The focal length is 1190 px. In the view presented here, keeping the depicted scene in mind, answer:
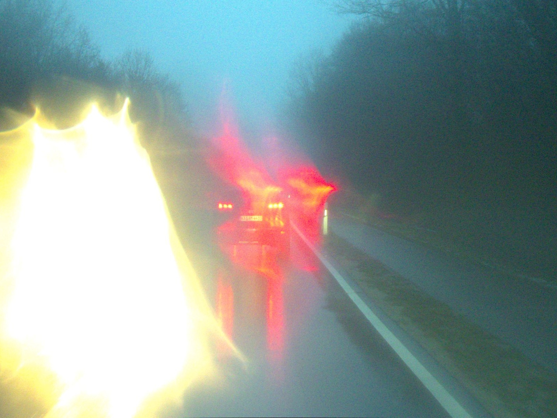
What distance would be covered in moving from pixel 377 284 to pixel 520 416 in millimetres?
11138

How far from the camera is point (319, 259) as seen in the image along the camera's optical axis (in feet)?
83.6

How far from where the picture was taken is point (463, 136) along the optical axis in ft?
159

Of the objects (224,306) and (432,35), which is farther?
(432,35)

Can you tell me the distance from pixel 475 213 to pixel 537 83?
1102cm

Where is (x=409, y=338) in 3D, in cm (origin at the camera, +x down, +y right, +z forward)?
(126, 129, 1176)

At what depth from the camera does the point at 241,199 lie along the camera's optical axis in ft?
83.4

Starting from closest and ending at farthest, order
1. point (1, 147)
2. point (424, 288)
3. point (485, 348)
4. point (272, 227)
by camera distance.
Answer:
point (485, 348) < point (424, 288) < point (272, 227) < point (1, 147)

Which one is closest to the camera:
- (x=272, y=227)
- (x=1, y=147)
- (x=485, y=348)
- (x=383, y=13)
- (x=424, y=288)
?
(x=485, y=348)

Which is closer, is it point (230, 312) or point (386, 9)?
point (230, 312)

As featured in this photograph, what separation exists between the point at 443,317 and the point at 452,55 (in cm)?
3528

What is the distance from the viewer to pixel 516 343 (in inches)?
493

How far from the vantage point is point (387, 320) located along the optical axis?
45.2 feet

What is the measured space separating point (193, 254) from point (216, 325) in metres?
1.59

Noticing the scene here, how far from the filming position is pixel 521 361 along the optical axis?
1147cm

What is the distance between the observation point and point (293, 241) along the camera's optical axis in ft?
83.7

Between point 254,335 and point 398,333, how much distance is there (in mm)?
12939

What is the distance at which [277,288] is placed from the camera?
25.3 meters

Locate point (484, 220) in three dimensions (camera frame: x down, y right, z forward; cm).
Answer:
(47, 830, 4818)

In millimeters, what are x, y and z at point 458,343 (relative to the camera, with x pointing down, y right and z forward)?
(1349, 1819, 12078)

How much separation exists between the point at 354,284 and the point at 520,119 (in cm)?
2620

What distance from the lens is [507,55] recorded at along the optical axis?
123 feet

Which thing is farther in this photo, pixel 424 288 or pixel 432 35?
pixel 432 35
